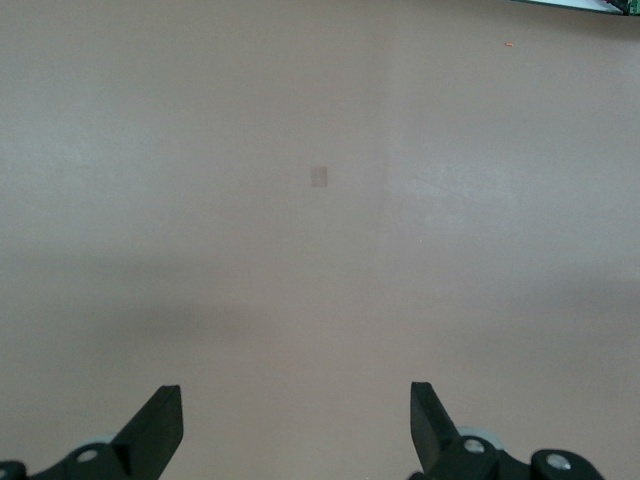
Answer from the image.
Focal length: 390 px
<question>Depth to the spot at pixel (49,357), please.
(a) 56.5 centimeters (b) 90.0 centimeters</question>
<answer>(a)</answer>
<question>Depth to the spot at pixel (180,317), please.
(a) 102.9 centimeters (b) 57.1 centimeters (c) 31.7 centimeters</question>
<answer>(b)</answer>
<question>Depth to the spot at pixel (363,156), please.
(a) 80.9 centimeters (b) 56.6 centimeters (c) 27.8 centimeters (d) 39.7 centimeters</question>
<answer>(b)</answer>
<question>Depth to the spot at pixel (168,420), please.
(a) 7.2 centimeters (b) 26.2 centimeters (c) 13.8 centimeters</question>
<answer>(c)</answer>
